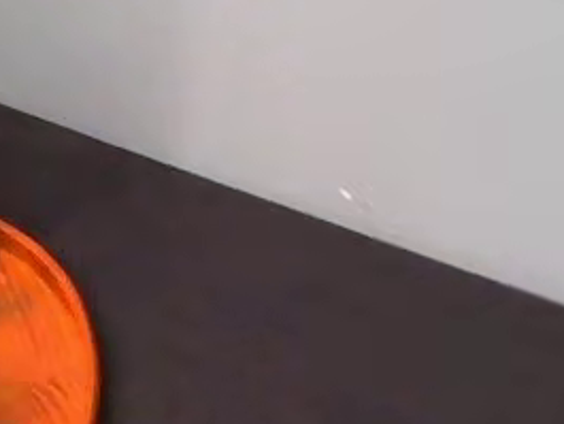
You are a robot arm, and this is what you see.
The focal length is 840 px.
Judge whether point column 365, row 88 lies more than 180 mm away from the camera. yes
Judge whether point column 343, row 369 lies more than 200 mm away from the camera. yes
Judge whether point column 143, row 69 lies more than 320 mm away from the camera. yes
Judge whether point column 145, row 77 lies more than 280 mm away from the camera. yes
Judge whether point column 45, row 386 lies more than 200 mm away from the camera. yes
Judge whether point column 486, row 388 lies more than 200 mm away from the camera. yes
